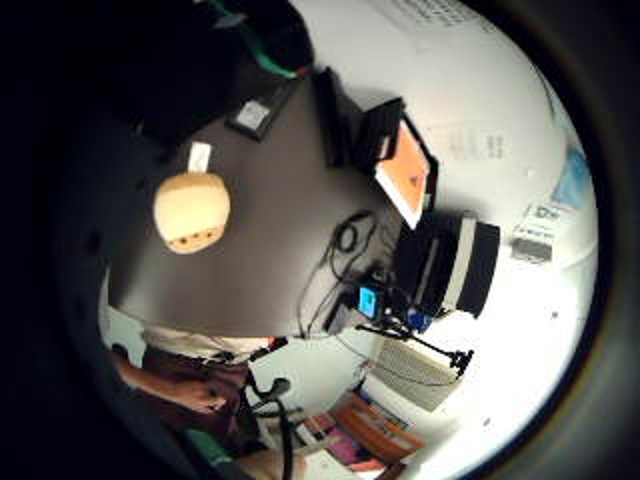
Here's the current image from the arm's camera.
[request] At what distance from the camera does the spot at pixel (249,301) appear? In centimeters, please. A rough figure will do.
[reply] Roughly 29 centimeters from the viewpoint.
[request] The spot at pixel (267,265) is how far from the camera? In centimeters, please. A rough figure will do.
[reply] Maybe 31 centimeters.
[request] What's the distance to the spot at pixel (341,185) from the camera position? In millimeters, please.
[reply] That's 400 millimeters.
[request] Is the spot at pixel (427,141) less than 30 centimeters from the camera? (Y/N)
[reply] N
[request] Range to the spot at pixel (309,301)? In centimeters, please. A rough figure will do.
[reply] Approximately 39 centimeters.
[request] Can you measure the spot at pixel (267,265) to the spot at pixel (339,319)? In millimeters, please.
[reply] Estimated: 313 millimeters.
